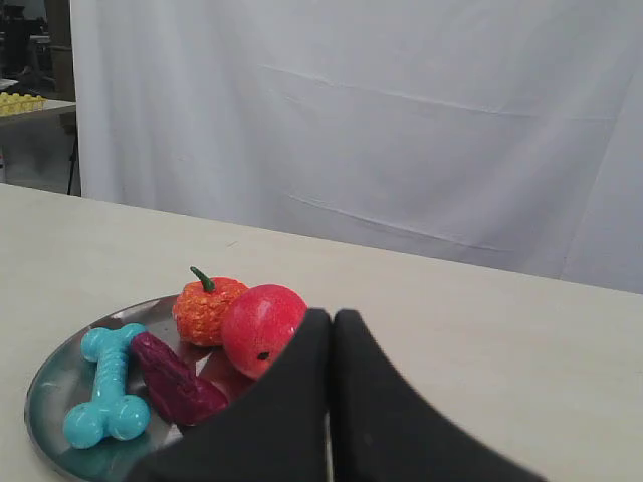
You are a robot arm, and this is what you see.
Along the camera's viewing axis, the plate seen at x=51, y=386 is 41.8 cm out.
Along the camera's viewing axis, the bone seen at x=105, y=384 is 39.7 cm out.
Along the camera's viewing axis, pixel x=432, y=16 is 94.3 cm out.
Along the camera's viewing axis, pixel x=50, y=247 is 69.7 cm out.
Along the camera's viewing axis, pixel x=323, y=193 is 113.1 cm out.
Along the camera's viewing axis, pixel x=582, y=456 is 37.9 cm out.
